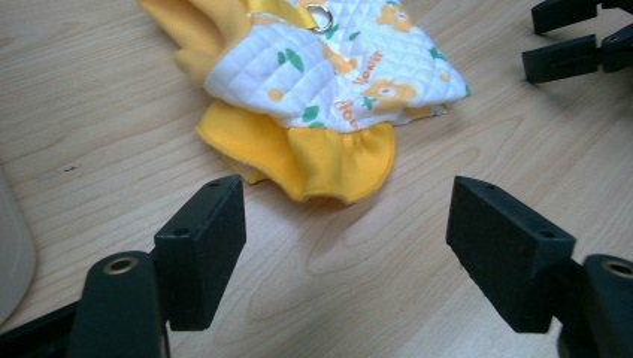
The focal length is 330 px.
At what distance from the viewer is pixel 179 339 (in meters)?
0.121

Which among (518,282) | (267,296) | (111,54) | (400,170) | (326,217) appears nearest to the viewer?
(518,282)

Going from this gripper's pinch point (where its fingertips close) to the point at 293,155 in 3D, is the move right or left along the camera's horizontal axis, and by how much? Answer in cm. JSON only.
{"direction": "left", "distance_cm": 2.1}

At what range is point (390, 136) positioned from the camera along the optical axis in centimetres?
17.8

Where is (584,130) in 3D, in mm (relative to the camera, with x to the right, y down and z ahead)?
(177, -32, 212)

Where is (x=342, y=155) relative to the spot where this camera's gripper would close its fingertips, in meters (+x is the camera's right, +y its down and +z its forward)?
(0.002, -0.018, 0.036)

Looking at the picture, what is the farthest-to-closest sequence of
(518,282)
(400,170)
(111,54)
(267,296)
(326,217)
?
(111,54), (400,170), (326,217), (267,296), (518,282)

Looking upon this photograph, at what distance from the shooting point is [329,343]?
0.414 ft

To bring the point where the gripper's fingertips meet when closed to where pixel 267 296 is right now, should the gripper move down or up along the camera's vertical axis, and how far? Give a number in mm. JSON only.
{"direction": "down", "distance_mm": 41}

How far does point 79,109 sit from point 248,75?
0.333 feet

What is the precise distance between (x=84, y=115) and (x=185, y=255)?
154mm

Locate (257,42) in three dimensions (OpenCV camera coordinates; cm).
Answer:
(-2.8, -6.5, 15.3)

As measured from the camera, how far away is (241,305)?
13.0cm

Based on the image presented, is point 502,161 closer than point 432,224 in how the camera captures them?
No

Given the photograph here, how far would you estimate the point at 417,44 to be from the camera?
0.645 feet

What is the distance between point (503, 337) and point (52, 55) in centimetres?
28.2

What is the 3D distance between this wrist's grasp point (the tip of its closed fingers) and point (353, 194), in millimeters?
39

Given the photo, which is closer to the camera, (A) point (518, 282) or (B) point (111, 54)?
(A) point (518, 282)

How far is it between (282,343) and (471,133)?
159 millimetres

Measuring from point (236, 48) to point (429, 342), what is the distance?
15.1cm

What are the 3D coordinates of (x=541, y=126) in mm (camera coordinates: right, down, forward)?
(146, -35, 210)

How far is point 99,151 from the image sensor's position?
0.529 ft

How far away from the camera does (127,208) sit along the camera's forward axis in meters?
0.147

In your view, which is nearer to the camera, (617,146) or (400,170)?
(400,170)

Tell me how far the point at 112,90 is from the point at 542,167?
0.834 feet

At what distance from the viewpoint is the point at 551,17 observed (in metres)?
0.258

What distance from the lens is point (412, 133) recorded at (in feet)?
0.630
